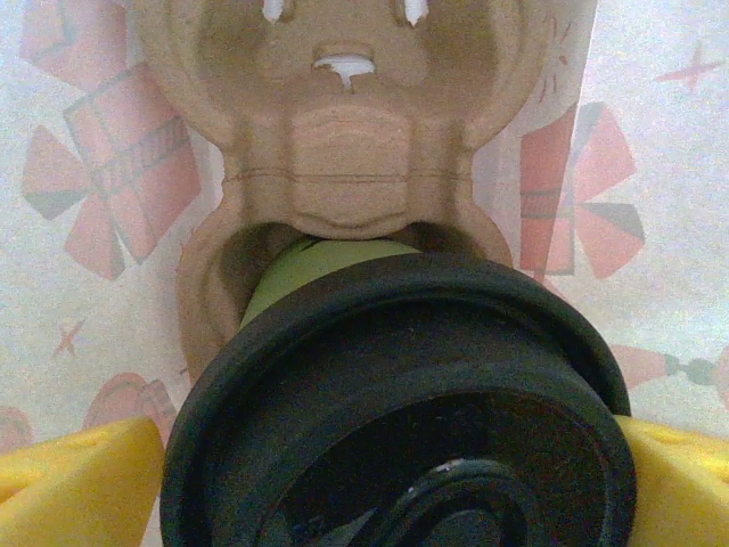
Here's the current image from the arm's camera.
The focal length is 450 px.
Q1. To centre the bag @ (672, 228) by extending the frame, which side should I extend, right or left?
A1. right

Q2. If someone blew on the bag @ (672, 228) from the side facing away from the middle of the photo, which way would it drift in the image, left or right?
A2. left

